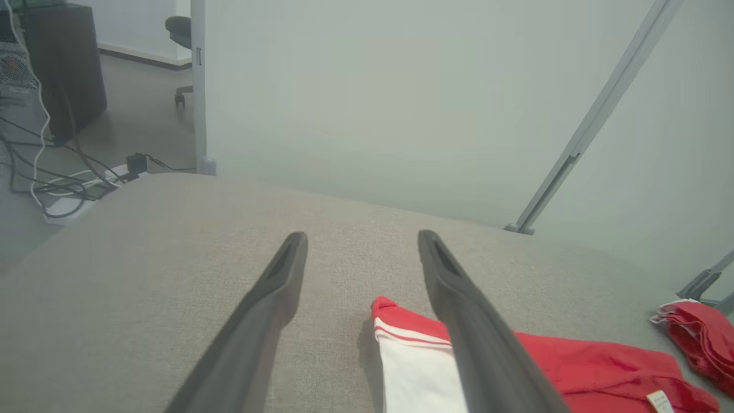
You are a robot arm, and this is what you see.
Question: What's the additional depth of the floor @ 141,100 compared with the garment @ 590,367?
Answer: 143.3 cm

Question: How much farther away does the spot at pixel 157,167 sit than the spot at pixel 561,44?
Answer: 50.6 cm

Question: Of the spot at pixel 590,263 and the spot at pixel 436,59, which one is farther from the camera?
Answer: the spot at pixel 436,59

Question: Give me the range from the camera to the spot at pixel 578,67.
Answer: 67.3 cm

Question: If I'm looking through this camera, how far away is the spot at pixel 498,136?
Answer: 77.6 cm

